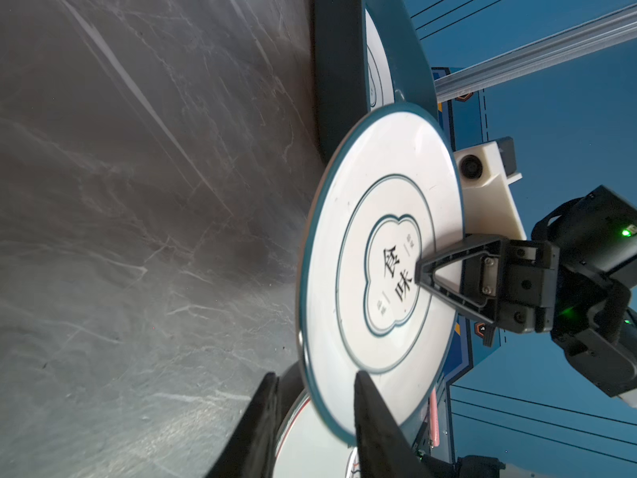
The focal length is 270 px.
(1) which one is more distant the spot at pixel (125, 146) or the spot at pixel (510, 29)
Solution: the spot at pixel (510, 29)
(2) Is it the case that the spot at pixel (276, 353) is closer to the camera than the spot at pixel (469, 44)? True or false?
Solution: true
(3) If I drew a straight line from the spot at pixel (125, 155) to the spot at pixel (213, 103), how long would it be?
Solution: 75 mm
(4) Range to the spot at pixel (213, 103)?
Solution: 195 mm
(5) Give the 3D distance separating the spot at pixel (510, 29) and the spot at pixel (433, 307).
Solution: 658 mm
(6) Going by depth from the camera, is the spot at pixel (433, 307) the nearer one relative to the spot at pixel (125, 155)? True or false?
Solution: false
(7) Judging from the image, how far is the spot at pixel (125, 146) from the spot at pixel (276, 353)?
Solution: 178 mm
